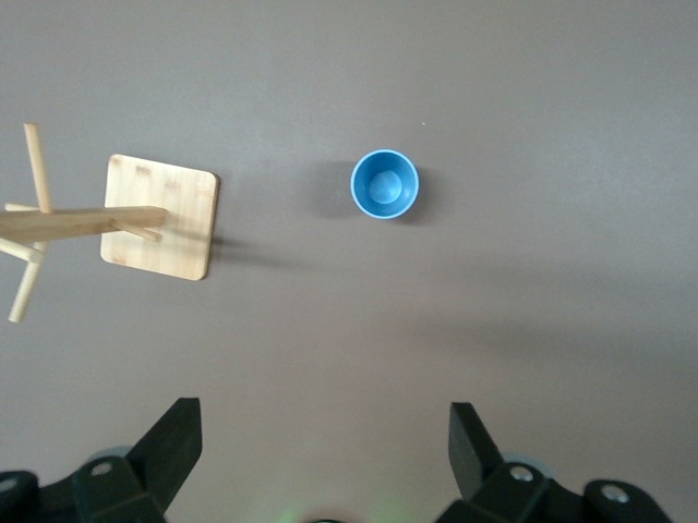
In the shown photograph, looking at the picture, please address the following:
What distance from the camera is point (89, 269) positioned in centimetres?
64.1

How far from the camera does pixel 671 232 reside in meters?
0.578

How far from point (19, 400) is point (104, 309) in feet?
0.729

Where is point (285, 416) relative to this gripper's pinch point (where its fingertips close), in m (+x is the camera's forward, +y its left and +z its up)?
(0.494, 0.095, -0.173)

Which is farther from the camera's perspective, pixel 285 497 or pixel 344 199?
pixel 285 497

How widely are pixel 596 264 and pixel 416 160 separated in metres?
0.292

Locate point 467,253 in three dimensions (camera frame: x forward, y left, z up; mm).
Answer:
(600, -163, 18)

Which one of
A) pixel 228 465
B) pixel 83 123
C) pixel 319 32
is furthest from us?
pixel 228 465

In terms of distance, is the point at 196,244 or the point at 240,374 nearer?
the point at 196,244

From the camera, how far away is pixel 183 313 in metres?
0.642

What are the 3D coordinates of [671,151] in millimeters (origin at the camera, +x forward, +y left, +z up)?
(561, -427, 153)

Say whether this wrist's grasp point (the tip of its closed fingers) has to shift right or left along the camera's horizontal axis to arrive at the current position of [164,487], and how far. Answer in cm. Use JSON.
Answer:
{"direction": "left", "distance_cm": 4.6}

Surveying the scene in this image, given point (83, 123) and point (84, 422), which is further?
point (84, 422)

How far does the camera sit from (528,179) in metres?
0.579

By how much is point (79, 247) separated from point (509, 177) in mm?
642

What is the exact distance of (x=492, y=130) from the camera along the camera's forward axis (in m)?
0.572

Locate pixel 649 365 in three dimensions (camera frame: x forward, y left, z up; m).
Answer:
(0.608, -0.431, -0.144)

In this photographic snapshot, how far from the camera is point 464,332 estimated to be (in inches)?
24.34

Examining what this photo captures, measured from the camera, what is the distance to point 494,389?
62.8 centimetres

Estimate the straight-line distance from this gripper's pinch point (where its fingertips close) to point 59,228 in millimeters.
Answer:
365

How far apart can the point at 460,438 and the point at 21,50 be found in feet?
2.535

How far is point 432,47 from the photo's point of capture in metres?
0.561

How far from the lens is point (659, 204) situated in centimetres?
57.3

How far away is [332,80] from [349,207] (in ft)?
0.574

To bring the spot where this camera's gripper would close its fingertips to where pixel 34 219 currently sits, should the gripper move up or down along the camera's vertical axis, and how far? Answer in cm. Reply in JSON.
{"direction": "up", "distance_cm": 10.4}

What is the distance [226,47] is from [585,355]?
0.672 meters

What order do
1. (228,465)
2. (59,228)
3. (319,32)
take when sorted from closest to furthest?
(59,228) → (319,32) → (228,465)
